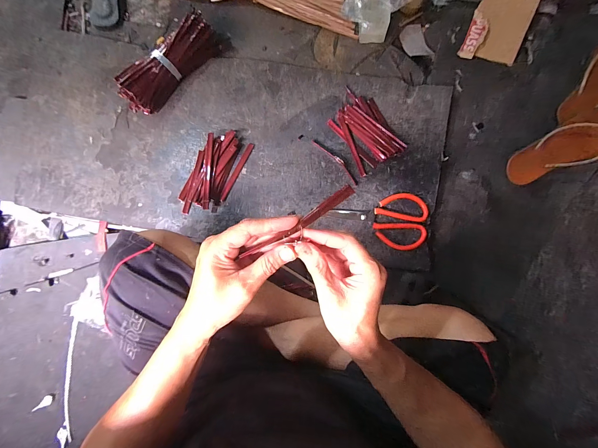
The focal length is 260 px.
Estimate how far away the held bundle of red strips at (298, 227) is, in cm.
27.0
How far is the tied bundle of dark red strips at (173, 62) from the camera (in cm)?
59.9
